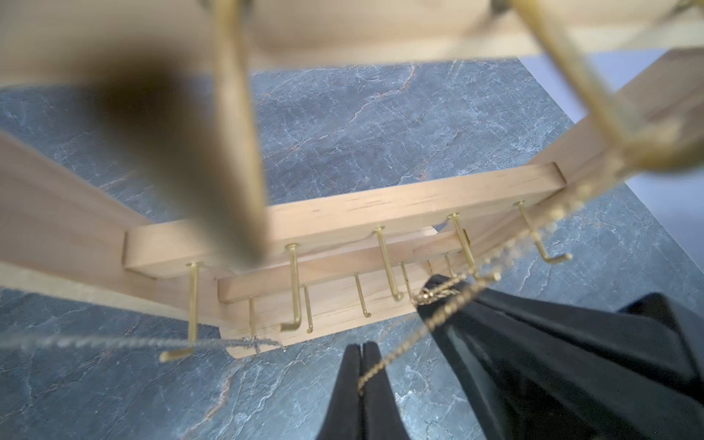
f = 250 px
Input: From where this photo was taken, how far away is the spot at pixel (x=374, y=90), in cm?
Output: The spot at pixel (x=374, y=90) sits about 40.3 cm away.
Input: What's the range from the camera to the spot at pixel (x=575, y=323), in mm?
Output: Its depth is about 83 mm.
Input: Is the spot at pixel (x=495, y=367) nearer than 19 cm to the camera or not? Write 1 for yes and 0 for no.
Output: 1
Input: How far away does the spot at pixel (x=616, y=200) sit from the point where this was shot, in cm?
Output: I'd estimate 37.5 cm.
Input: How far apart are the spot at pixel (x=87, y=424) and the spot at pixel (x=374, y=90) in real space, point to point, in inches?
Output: Just about 18.9 in.
